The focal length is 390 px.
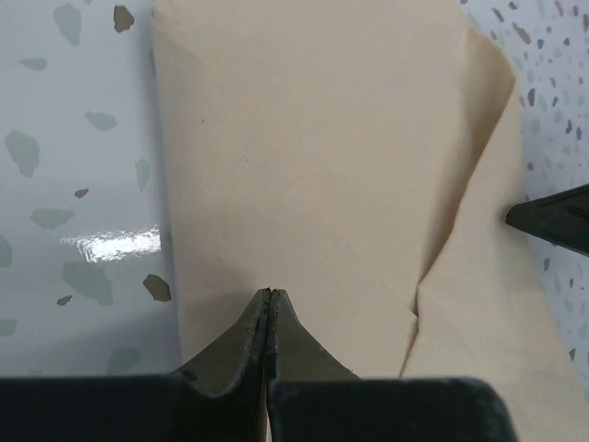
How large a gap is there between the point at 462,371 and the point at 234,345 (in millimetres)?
213

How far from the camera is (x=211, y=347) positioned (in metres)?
0.090

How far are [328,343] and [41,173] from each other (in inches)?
5.94

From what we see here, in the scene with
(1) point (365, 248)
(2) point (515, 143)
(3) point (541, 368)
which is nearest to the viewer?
(1) point (365, 248)

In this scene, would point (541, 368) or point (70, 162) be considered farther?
point (541, 368)

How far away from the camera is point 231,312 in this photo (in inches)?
6.93

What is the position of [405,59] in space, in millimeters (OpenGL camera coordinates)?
(76, 111, -266)

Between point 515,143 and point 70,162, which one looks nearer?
point 70,162

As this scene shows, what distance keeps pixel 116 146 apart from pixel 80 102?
2.1cm

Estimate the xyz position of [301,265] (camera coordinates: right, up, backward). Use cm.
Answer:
(0.4, -2.3, -20.0)

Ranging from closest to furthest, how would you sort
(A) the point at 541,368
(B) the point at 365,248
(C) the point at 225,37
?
(C) the point at 225,37, (B) the point at 365,248, (A) the point at 541,368

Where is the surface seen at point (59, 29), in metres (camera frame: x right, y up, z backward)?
(-0.094, 0.076, -0.155)

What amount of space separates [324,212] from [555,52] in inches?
13.83

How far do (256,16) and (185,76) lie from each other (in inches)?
2.28

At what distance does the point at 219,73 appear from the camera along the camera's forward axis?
0.188 metres

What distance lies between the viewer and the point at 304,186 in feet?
0.684

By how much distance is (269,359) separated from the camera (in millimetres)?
84

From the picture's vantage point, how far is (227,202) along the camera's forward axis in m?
0.182

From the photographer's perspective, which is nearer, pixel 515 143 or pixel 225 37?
pixel 225 37

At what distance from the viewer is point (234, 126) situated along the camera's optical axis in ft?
0.622

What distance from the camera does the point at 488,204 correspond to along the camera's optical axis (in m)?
0.281

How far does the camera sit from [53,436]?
0.099ft

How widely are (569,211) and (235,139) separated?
0.223m
